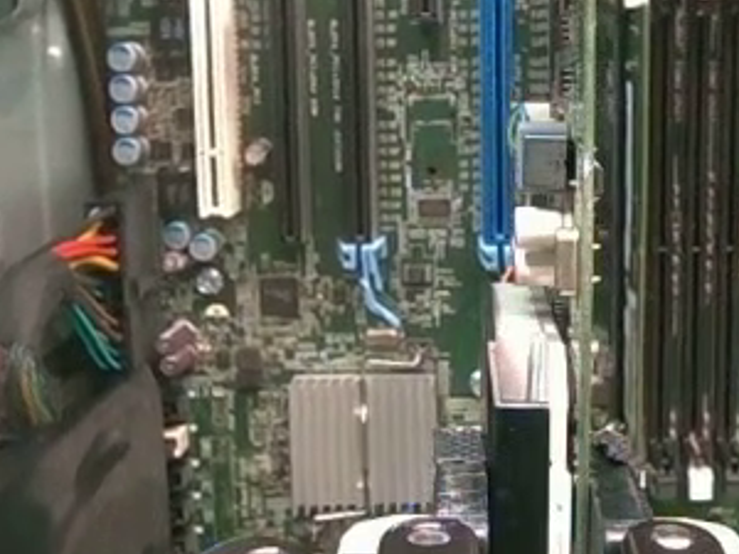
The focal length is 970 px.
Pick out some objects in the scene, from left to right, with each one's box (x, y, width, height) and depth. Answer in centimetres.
colorful wire bundle: [7, 345, 52, 81]; 22.7 cm
colorful wire bundle: [54, 222, 72, 150]; 25.8 cm

